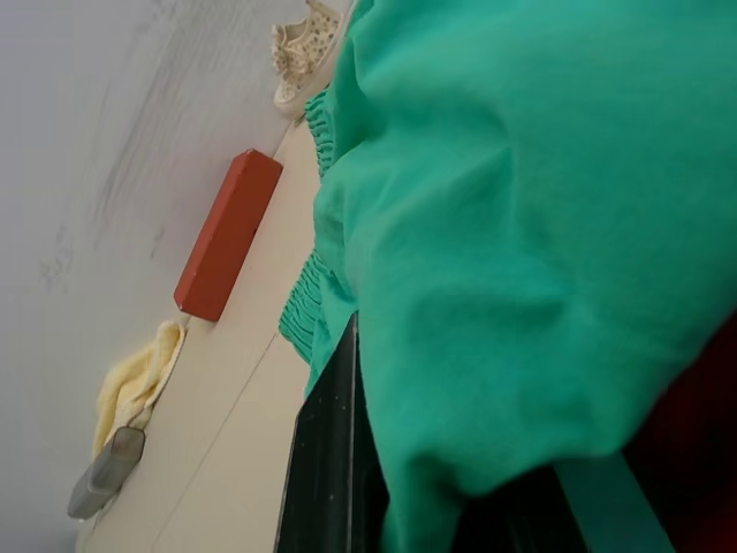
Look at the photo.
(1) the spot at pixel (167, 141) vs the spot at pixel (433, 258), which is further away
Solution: The spot at pixel (167, 141)
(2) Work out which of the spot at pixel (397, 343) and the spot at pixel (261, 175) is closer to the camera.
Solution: The spot at pixel (397, 343)
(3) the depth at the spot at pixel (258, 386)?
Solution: 41.5 centimeters
